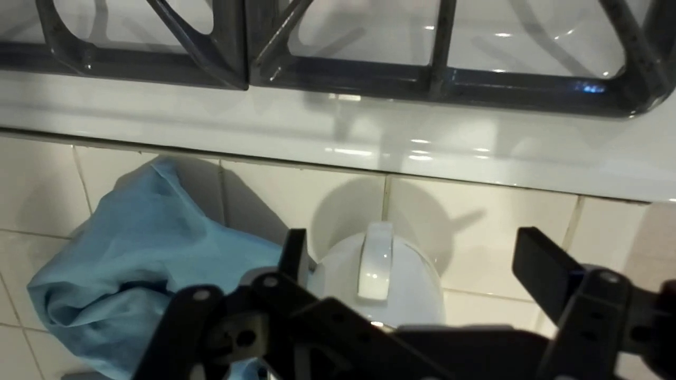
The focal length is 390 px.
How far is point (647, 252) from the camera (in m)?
0.228
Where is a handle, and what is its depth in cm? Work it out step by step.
Pixel: (376, 264)
Endpoints: (371, 299), (381, 222)
Apparent size = sqrt((381 - 371)^2 + (299 - 222)^2) = 78 px
Real size ≈ 3.4 cm
Distance from the camera = focal length * real size / apparent size = 390 * 3.4 / 78 = 17.0 cm
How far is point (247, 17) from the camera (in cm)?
20.1
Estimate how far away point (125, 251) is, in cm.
23.8
